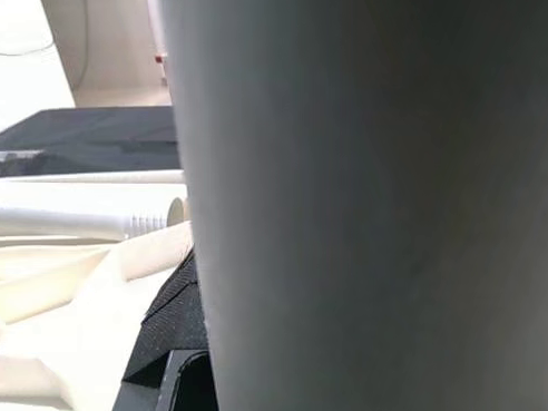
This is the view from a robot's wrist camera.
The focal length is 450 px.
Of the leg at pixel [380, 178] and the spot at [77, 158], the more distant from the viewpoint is the spot at [77, 158].
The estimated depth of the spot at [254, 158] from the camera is 0.044 m.
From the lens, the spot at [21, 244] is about 0.358 m away.
